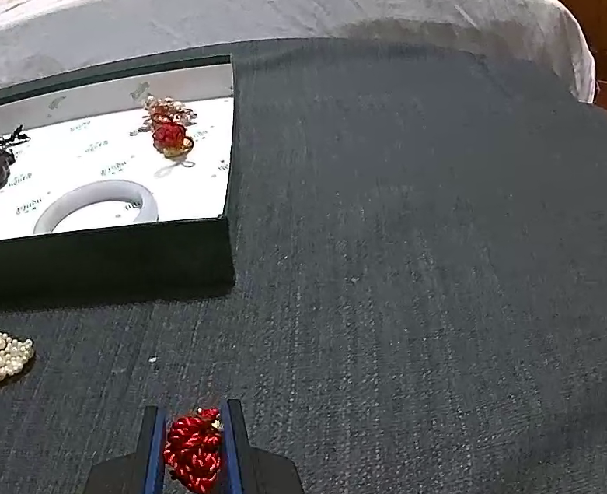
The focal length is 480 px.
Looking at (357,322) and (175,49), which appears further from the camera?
(175,49)

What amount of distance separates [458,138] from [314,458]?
0.248m

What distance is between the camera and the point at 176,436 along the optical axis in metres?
0.114

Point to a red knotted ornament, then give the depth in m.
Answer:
(193, 457), 0.111 m

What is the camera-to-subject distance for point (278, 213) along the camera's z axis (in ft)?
0.807

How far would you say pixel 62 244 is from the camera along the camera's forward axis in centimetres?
18.1

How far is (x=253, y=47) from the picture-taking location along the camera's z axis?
0.491 m

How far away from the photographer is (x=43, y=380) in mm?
164

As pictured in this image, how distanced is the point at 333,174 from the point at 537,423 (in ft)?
0.574

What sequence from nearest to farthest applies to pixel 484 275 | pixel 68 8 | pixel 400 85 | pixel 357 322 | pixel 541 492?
1. pixel 541 492
2. pixel 357 322
3. pixel 484 275
4. pixel 400 85
5. pixel 68 8

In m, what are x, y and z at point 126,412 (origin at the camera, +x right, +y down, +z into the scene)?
(-0.063, 0.060, 0.156)

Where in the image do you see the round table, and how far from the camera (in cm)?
(458,263), 21.7 cm

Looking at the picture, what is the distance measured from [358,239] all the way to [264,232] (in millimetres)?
46

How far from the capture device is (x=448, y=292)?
203 millimetres

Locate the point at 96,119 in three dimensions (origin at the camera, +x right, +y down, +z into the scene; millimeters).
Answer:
(-159, -106, 346)

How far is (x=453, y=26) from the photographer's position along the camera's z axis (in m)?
0.515

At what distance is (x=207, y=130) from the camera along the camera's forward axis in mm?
314

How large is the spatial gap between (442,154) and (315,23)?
30.3 centimetres

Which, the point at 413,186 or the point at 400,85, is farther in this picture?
the point at 400,85
